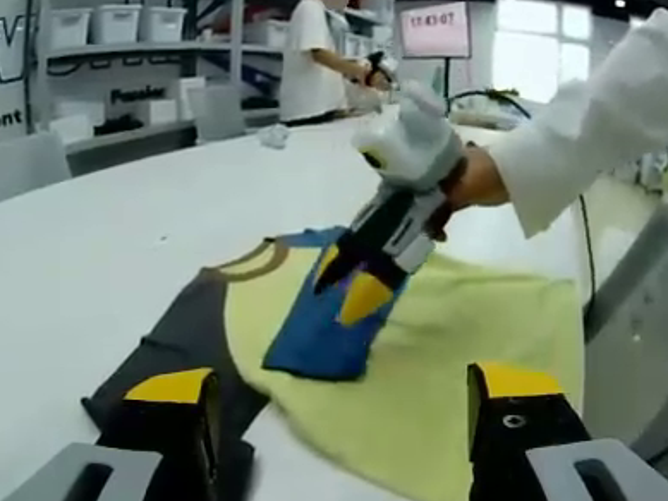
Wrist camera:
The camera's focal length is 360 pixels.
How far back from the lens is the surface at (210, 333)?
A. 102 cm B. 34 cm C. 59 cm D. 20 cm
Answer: B.
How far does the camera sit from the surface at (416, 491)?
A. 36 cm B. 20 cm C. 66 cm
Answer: B.
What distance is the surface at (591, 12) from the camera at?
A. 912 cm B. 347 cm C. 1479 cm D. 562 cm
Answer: B.
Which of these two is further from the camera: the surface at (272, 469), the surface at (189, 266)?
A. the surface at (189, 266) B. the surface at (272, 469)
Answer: A.
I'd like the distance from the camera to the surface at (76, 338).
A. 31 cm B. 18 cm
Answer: A.
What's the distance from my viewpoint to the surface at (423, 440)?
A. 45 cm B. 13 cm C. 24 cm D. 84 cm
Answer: C.
